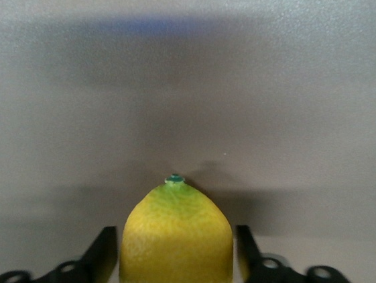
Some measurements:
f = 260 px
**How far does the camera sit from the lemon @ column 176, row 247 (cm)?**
about 11.5 cm

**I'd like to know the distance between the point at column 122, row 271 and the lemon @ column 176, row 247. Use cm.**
about 3.2 cm

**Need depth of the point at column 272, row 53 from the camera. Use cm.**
about 11.9 cm

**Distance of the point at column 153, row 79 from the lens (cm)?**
about 13.1 cm

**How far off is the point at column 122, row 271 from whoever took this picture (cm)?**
about 12.5 cm

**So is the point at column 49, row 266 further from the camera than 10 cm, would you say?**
yes

